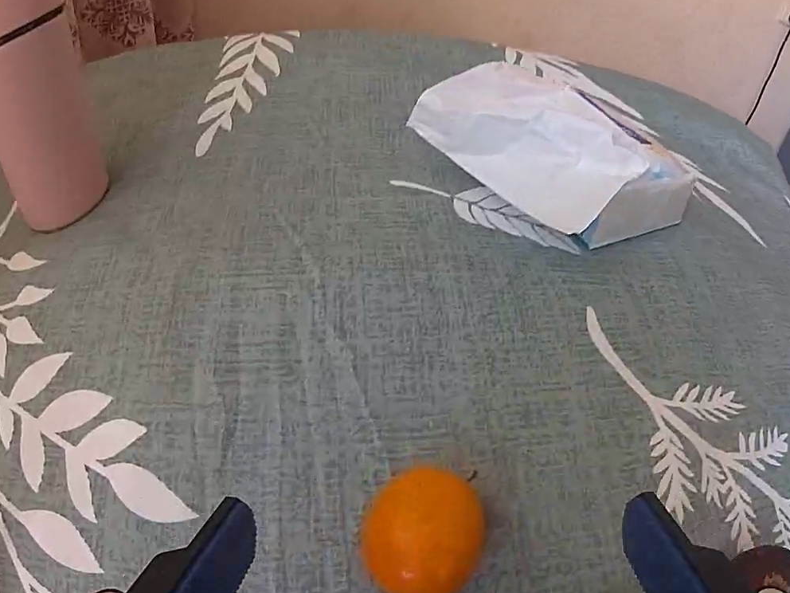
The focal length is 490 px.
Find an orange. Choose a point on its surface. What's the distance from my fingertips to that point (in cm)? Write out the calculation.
Where the fingertips would meet: pixel (437, 491), depth ≈ 13.1 cm
Orange: pixel (424, 526), depth ≈ 13.7 cm
Ahead = object depth - fingertip depth = 13.7 - 13.1 = 0.6 cm
Right of the fingertips ≈ -0.4 cm
Down from the fingertips ≈ 1.2 cm
Total distance = √(ahead² + right² + down²) = √(0.6² + (-0.4)² + 1.2²) = 1.4 cm
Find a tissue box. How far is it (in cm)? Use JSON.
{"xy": [600, 181], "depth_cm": 22.3}
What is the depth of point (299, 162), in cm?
27.0
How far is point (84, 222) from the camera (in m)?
0.229
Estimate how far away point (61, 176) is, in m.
0.207
